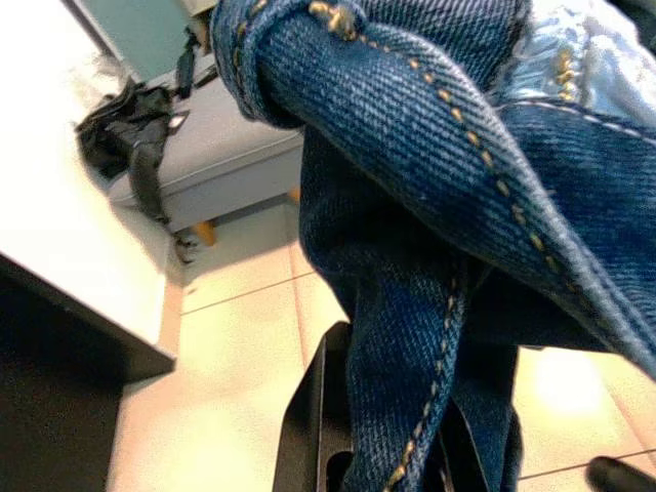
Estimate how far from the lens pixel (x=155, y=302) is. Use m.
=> That's 1.082 metres.
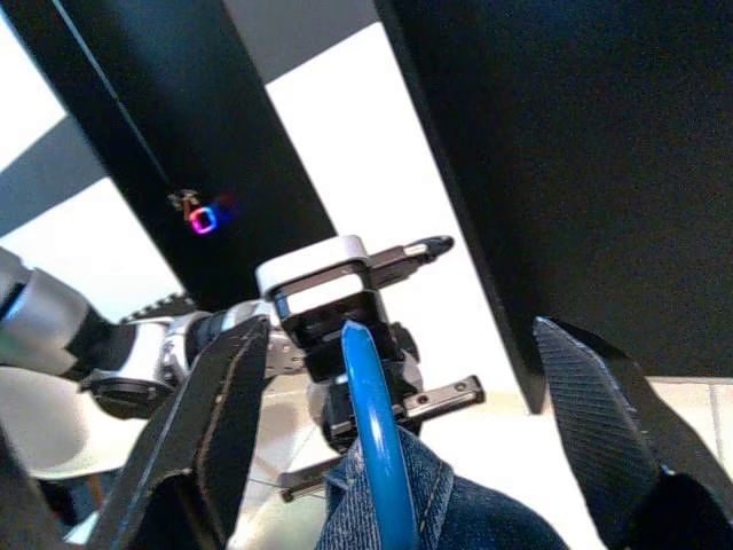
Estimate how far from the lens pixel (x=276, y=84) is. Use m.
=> That's 1.027 metres.
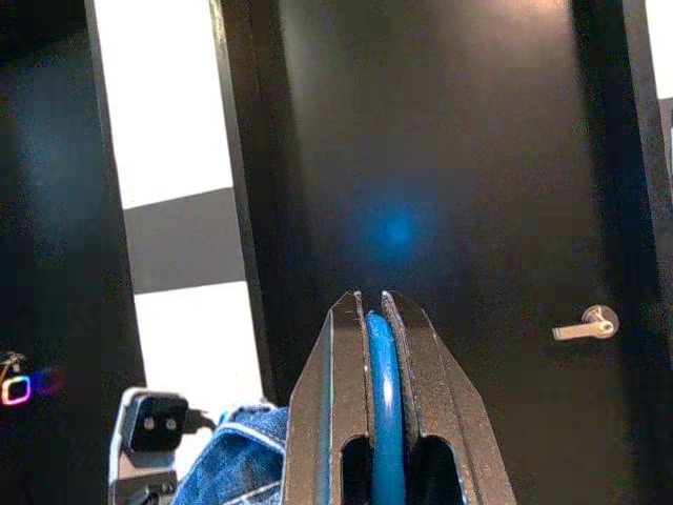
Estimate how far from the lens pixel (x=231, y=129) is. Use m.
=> That's 0.957 metres.
